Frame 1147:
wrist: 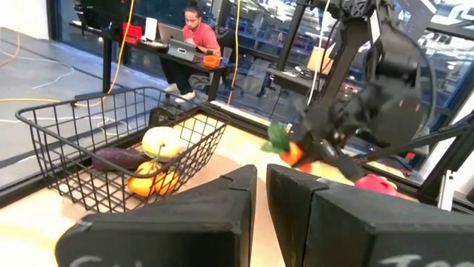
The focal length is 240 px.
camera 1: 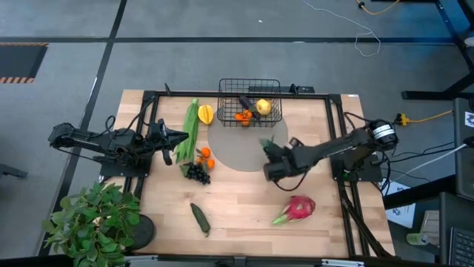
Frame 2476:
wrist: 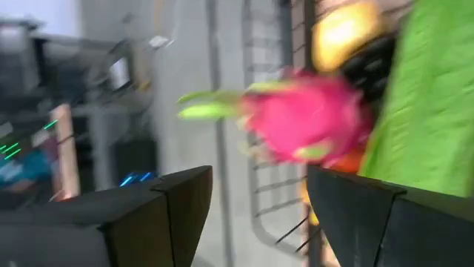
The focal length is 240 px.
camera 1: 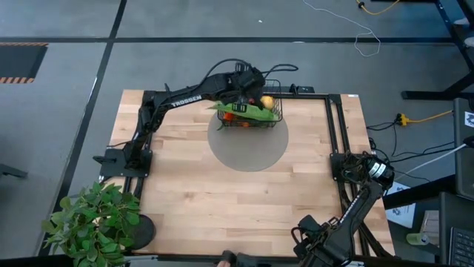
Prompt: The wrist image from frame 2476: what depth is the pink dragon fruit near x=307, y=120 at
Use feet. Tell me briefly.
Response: About 0.8 ft.

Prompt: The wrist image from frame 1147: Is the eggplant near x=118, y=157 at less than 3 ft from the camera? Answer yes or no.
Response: Yes.

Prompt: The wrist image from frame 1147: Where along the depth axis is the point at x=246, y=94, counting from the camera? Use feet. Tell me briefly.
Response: The point at x=246, y=94 sits about 11.6 ft away.

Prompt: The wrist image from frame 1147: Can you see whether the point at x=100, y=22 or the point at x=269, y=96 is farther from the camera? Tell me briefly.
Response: The farther one is the point at x=269, y=96.

